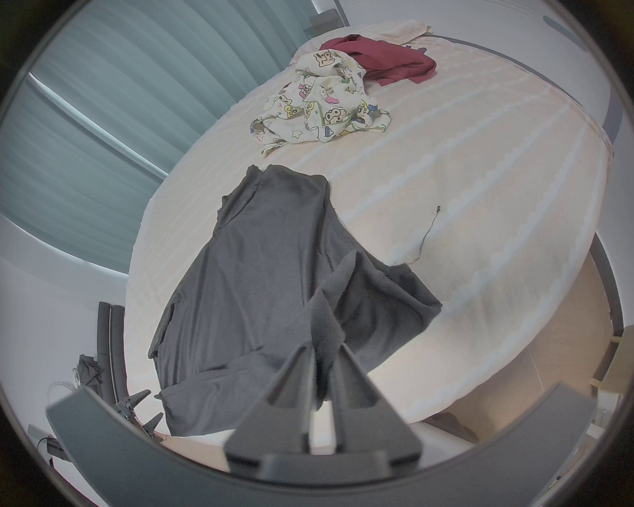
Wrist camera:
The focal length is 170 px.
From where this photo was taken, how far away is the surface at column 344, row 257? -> 0.183 m.
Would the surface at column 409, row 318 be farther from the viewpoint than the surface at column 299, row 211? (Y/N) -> N.
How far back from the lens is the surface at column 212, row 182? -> 0.438 m.
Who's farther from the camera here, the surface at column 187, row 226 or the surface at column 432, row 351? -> The surface at column 187, row 226.
